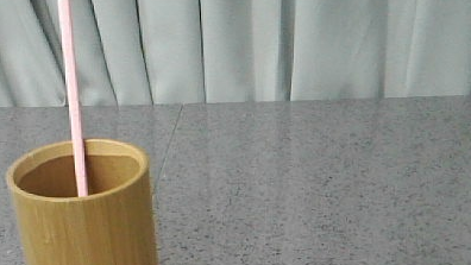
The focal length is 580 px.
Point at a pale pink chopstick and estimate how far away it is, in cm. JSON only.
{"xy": [64, 10], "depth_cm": 31.9}
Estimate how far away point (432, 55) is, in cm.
69.7
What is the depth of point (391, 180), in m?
0.557
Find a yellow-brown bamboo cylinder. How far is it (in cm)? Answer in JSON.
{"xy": [88, 245], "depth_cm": 31.9}
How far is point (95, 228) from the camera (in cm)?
31.5
